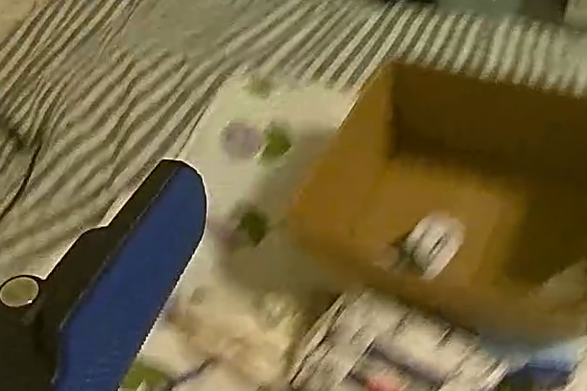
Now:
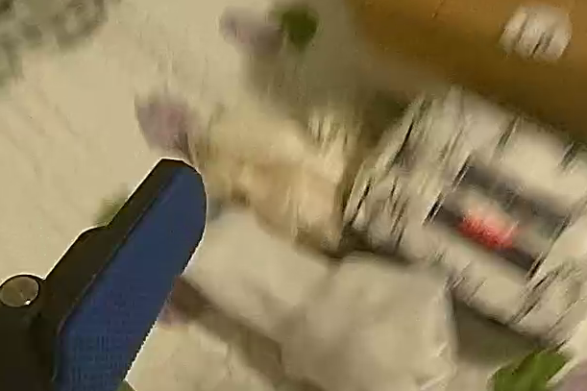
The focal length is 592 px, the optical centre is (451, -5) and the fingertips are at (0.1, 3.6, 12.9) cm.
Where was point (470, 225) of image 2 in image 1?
[373, 385]
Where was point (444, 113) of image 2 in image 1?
[357, 309]
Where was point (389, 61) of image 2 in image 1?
[322, 265]
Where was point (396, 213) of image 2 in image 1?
[324, 375]
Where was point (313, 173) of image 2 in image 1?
[268, 344]
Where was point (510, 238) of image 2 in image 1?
out of view
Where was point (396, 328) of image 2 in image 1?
out of view
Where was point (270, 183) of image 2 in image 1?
[238, 347]
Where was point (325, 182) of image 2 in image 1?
[276, 350]
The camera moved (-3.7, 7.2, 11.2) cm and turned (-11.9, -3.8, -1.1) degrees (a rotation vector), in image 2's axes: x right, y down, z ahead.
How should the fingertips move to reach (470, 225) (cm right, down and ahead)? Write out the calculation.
Same point in image 1: (373, 385)
Lens distortion: too large to triangulate
Depth: about 23.2 cm
Right of the camera: about 0.8 cm
Down from the camera: about 9.5 cm
Offset = (right, down, depth) - fingertips = (0.8, 9.5, 23.2) - (0.1, 3.6, 12.9) = (0.7, 5.9, 10.3) cm
Would closing now pinch that exact spot? no
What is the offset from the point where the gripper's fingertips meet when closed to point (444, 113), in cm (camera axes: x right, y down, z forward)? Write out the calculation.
Same point in image 1: (357, 309)
Lens distortion: too large to triangulate
Depth: about 26.4 cm
Right of the camera = (x - centre x) * depth / focal length = (444 - 451) * 26.4 / 592 = -0.3 cm
Down from the camera = (y - centre y) * depth / focal length = (113 - (-5)) * 26.4 / 592 = 5.3 cm
Offset = (right, down, depth) - fingertips = (-0.3, 5.3, 26.4) - (0.1, 3.6, 12.9) = (-0.4, 1.7, 13.5) cm
Would closing now pinch that exact spot? no
